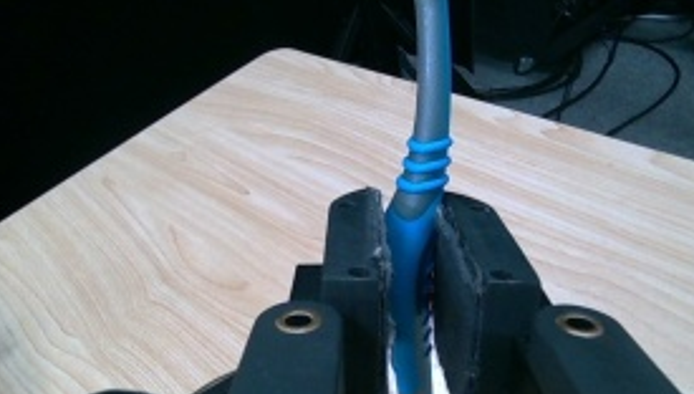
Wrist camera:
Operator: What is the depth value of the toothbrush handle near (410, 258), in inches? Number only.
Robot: 3.9
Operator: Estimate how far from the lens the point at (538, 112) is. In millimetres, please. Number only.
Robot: 1539
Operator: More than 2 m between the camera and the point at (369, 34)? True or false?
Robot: false
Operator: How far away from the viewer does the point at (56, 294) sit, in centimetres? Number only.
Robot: 38.3
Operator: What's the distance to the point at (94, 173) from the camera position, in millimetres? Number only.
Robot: 493
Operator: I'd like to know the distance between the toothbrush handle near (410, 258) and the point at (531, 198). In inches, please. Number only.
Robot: 10.7
